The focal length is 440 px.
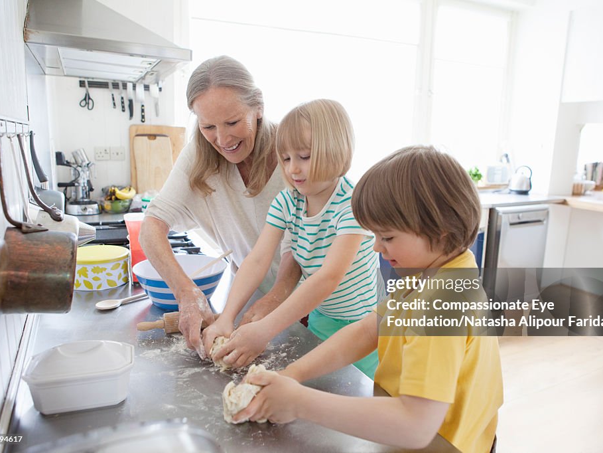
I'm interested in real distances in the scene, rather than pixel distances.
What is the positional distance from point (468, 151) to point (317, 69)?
1630mm

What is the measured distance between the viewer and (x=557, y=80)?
136 inches

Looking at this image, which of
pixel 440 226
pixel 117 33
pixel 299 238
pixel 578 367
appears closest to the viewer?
pixel 440 226

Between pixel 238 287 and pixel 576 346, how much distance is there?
262 centimetres

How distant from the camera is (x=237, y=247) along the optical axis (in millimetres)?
1447

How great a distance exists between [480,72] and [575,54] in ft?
2.42

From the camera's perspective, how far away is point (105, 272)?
1.29 meters

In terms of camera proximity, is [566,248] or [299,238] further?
[566,248]

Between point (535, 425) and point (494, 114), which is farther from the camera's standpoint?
point (494, 114)

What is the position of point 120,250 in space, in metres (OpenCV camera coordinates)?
(-0.56, 0.07, 1.37)

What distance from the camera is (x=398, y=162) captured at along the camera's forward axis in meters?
0.73

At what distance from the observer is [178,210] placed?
1373 millimetres

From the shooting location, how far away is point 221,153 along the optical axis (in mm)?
1282

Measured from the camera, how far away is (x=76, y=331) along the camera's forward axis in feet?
3.35

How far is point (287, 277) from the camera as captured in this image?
3.88 ft

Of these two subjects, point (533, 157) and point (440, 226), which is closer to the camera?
point (440, 226)

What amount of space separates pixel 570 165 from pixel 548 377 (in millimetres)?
2018

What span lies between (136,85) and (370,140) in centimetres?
182

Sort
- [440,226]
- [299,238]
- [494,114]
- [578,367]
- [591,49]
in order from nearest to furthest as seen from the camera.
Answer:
[440,226] → [299,238] → [578,367] → [591,49] → [494,114]

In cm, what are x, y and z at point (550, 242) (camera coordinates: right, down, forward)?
(208, 14, 363)

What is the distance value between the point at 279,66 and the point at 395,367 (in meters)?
2.74

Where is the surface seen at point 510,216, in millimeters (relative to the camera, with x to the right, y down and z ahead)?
(1493, -73, 3120)

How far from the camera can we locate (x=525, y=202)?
127 inches
